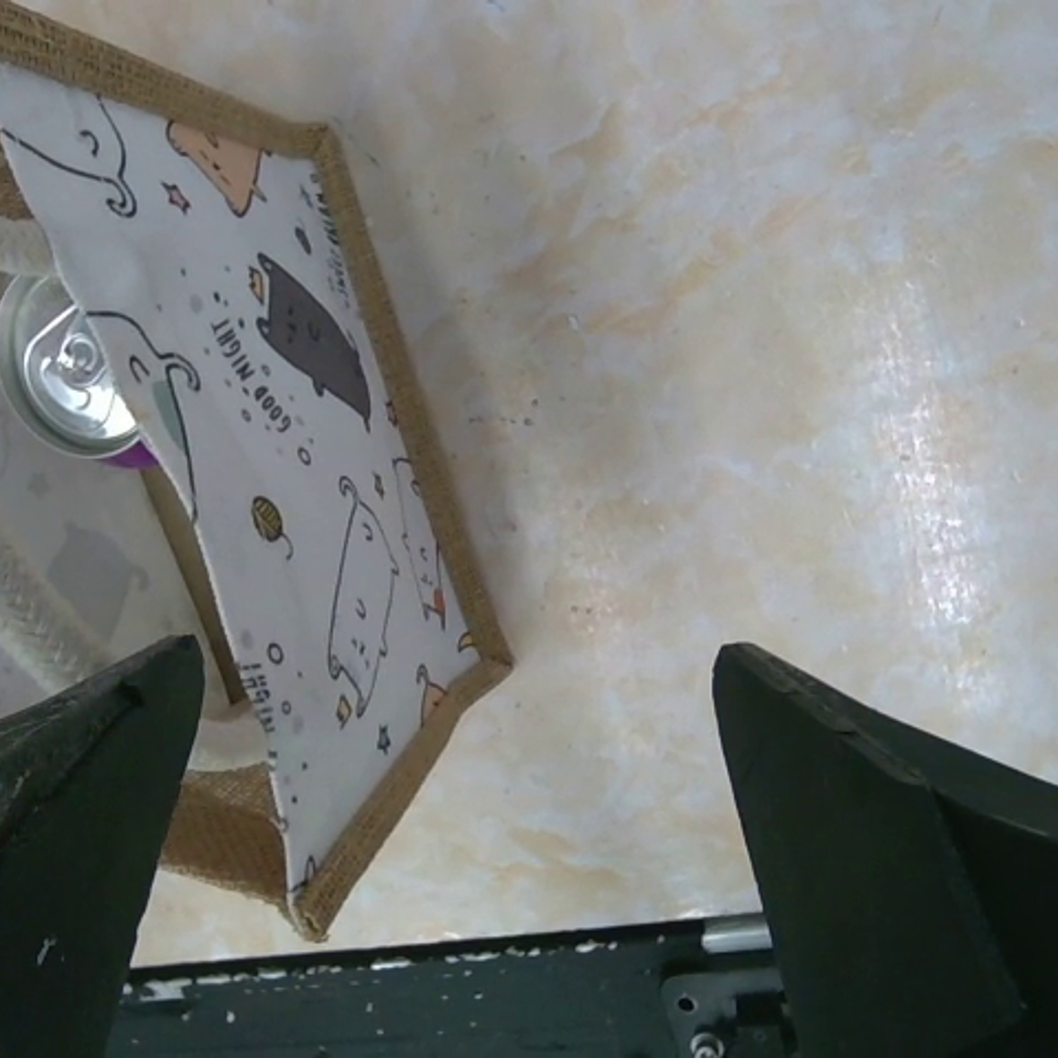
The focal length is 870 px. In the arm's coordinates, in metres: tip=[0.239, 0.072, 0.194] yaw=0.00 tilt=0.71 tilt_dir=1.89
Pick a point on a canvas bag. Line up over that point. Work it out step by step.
Canvas bag: at (168, 137)
Spot straight below the gripper: (592, 495)
Error right in the image ≈ -0.105 m
Error up in the image ≈ 0.108 m
Image right, in the arm's axes = (cos(yaw), sin(yaw)) = (cos(0.00), sin(0.00)) = (1.000, 0.000)
Image up, in the arm's axes = (-sin(yaw), cos(yaw)) = (0.000, 1.000)
Move = error right · image right + error up · image up = -0.105 · (1.000, 0.000) + 0.108 · (0.000, 1.000) = (-0.105, 0.108) m
Target = tip + move = (0.239, 0.072) + (-0.105, 0.108) = (0.134, 0.180) m
Distance to move = √((-0.105)² + 0.108²) = 0.151 m
Lined up before the move (within 0.02 m)? 0.151 ≥ 0.02, so no
